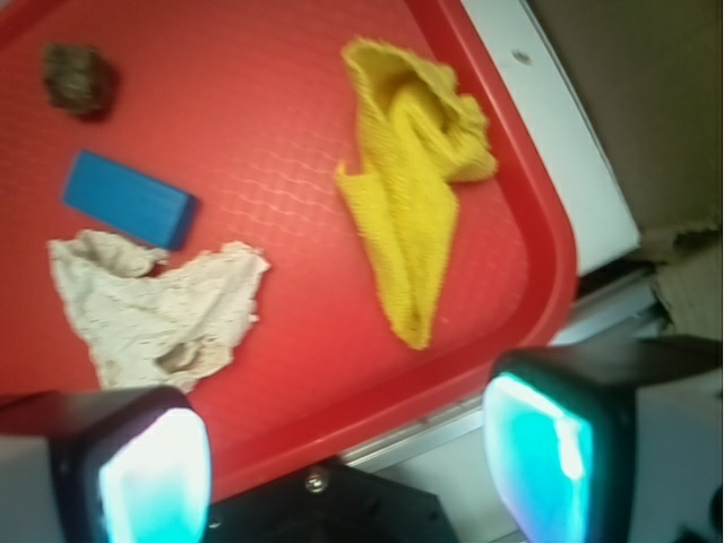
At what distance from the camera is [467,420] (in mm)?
186

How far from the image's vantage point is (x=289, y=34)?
18.3 cm

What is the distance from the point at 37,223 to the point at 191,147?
9.5 centimetres

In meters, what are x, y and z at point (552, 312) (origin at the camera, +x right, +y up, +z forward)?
(0.099, -0.017, 0.174)

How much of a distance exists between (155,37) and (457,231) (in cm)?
18.6

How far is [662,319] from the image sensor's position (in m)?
0.18

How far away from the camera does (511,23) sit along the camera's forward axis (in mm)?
186

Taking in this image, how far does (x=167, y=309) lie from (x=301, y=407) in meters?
0.08

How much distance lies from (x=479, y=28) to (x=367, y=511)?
0.25 m

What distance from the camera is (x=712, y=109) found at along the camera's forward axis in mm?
126

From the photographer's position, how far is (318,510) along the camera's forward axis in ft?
0.58

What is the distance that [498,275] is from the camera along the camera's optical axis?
0.19m

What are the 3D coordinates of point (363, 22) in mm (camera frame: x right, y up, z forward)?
(10, 129, 182)

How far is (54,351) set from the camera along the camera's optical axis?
19.1cm

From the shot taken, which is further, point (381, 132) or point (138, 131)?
point (138, 131)

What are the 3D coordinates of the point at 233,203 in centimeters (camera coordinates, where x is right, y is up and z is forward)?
(-5.5, 3.7, 18.7)

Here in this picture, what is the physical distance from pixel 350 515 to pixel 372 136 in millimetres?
174

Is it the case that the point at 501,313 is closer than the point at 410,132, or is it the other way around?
the point at 410,132

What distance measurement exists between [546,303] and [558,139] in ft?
0.29

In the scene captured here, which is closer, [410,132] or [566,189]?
[410,132]

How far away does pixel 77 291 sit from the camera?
164 mm
